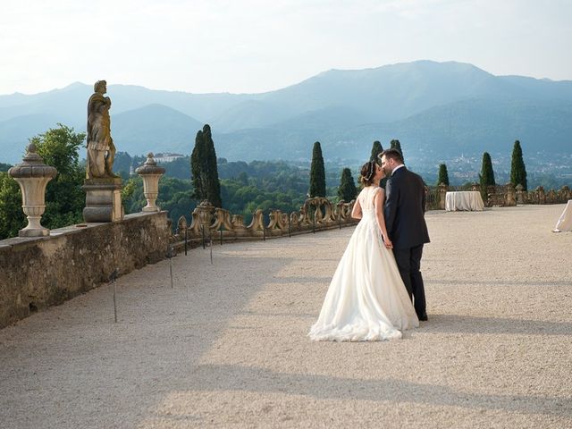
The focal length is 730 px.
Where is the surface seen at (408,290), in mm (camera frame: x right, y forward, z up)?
(1342, 7965, -835)

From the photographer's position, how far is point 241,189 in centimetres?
6056

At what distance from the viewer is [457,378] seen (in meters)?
5.63

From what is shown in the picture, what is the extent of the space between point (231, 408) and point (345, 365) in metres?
1.40

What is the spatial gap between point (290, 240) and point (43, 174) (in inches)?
441

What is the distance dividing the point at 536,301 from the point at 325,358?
388 cm

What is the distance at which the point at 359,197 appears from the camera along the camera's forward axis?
8.12 metres

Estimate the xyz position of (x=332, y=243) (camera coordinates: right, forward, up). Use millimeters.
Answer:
(1169, 18516, -738)

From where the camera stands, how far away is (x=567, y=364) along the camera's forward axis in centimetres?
601

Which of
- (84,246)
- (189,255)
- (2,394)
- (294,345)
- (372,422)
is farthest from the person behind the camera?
(189,255)

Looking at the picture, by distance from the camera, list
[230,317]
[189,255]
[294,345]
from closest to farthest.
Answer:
[294,345]
[230,317]
[189,255]

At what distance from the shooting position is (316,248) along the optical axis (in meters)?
17.2

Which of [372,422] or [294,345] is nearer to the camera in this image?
[372,422]

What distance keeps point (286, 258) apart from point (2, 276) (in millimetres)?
7472

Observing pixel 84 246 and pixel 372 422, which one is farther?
pixel 84 246

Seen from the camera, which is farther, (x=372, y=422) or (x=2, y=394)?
(x=2, y=394)

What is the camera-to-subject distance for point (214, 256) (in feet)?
51.0

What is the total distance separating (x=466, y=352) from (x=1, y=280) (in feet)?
16.6

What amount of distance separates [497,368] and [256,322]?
3036mm

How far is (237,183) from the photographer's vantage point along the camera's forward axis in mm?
74562

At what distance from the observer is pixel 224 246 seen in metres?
18.4

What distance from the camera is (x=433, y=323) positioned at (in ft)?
25.8

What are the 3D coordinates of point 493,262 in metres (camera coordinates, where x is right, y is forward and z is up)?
(3.80, 13.35, -0.88)
